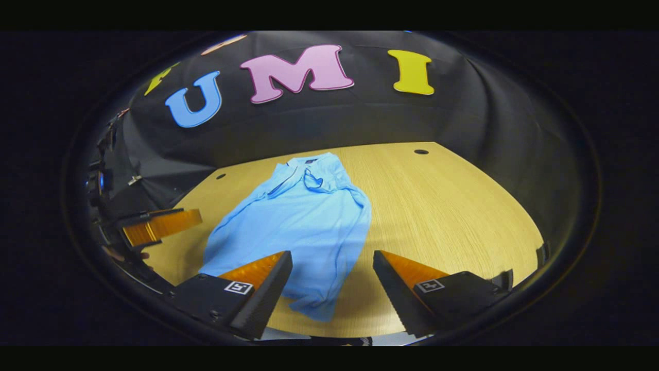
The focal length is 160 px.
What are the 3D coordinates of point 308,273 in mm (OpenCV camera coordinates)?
(-32, 127, 203)

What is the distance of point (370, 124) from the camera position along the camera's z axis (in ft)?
1.873

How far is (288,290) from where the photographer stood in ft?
0.580

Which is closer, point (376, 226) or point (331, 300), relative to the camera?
point (331, 300)

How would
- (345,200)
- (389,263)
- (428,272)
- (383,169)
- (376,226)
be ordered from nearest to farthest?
(428,272), (389,263), (376,226), (345,200), (383,169)

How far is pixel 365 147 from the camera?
2.093ft

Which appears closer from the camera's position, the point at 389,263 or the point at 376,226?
the point at 389,263

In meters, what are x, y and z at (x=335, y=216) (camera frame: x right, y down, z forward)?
(0.011, 0.041, 0.303)

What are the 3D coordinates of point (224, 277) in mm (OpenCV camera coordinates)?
(-76, 65, 75)

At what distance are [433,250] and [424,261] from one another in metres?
0.028

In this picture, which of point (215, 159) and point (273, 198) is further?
point (215, 159)

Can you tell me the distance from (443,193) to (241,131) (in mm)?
801

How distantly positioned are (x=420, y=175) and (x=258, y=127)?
0.654m

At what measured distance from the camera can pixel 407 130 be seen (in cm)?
57.8

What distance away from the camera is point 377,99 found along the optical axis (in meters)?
0.463

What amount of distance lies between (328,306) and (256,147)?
75.6cm

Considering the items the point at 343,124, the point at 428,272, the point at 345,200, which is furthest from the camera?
the point at 343,124

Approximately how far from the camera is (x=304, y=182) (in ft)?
1.439

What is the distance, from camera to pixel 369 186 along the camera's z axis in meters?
0.381

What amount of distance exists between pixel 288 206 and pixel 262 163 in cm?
42.7

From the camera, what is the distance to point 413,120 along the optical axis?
1.734ft

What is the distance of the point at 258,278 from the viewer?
0.285 feet

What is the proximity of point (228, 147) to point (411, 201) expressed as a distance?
823 millimetres
